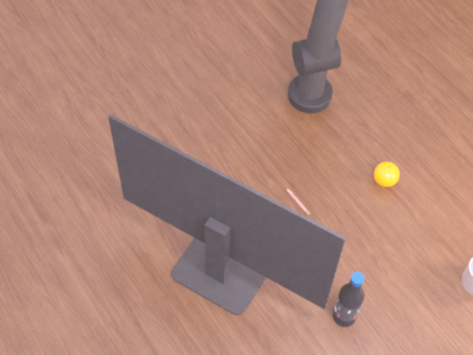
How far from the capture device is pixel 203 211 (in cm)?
190.5

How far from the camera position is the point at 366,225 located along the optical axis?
7.283 ft

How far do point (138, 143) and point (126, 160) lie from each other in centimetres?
12.0

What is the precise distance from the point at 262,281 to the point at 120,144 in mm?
537

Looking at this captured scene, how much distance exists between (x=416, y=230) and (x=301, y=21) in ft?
2.61

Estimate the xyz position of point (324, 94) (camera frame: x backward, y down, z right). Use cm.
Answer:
(-240.8, -24.4, 25.9)

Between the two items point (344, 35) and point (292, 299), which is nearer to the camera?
point (292, 299)

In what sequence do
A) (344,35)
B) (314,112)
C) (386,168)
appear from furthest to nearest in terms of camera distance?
(344,35), (314,112), (386,168)

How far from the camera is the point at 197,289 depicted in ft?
6.89

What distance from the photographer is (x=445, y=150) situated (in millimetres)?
2355

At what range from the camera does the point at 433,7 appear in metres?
2.65

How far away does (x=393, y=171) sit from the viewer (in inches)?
88.23

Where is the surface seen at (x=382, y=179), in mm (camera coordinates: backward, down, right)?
(-2243, 5, 400)

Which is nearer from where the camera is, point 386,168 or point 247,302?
point 247,302

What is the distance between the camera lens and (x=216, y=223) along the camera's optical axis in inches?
74.63

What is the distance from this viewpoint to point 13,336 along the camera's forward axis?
2.03 m

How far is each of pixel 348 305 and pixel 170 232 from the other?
0.53 meters
